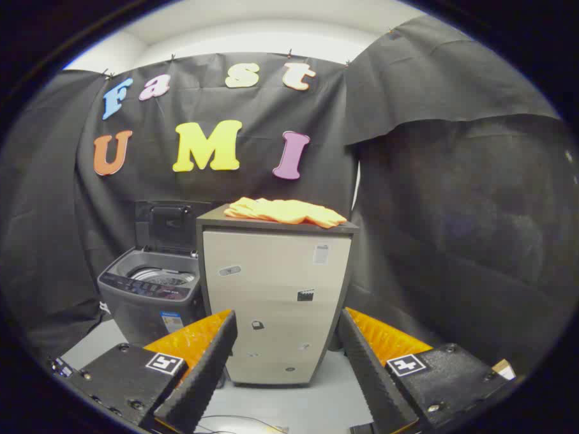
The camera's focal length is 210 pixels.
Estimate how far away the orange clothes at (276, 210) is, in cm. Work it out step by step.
Actual size ≈ 30.2 cm
Opposite edges: (229, 205), (345, 218)
Apparent size = √((345 − 229)² + (218 − 205)²) = 117 px
Depth = focal length × actual size / apparent size = 210 × 30.2 / 117 = 54.2 cm
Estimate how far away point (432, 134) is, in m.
0.474
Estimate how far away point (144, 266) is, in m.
0.676
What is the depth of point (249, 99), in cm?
83.2
